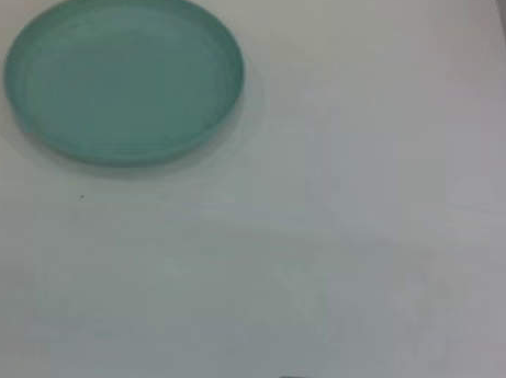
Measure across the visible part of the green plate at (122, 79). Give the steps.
Physical size ~ 20.6 cm
Edge pixels: (4, 78), (243, 78)
Size in pixels = 243 - 4 = 239 px
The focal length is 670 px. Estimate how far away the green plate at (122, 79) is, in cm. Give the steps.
Distance from the camera = focal length * physical size / size in pixels = 670 * 20.6 / 239 = 57.7 cm
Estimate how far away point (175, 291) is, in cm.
48.7
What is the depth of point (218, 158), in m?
0.55
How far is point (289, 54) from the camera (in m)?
0.62
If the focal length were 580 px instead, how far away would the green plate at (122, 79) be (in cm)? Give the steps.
Distance from the camera = focal length * physical size / size in pixels = 580 * 20.6 / 239 = 50.0 cm
